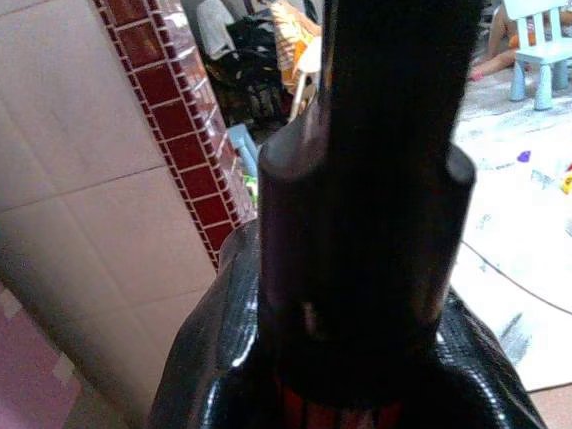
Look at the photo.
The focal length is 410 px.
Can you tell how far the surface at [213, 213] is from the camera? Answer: About 65.0 centimeters.
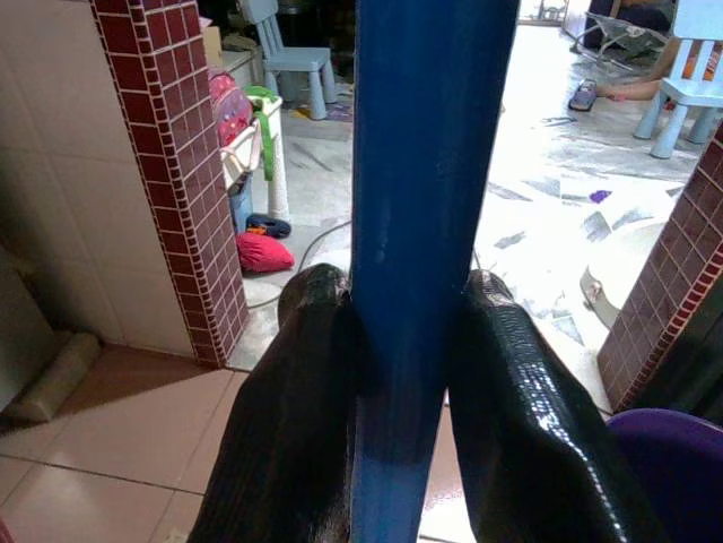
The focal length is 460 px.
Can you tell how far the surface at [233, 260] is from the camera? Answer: About 104.0 centimeters.
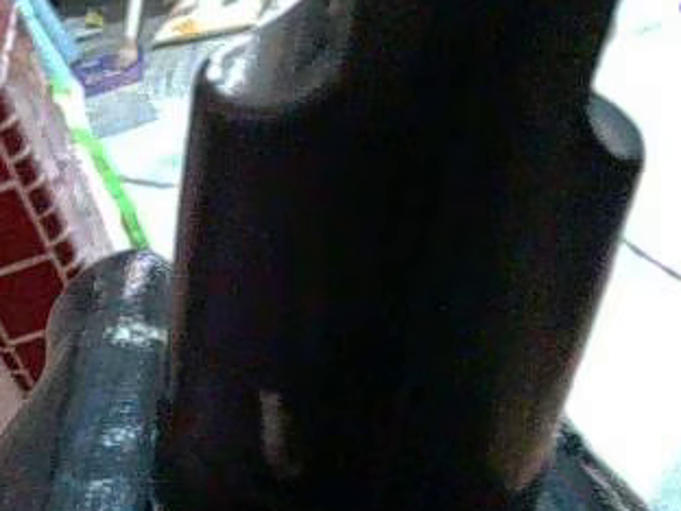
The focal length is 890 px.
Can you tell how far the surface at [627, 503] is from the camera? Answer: About 6.7 centimeters.
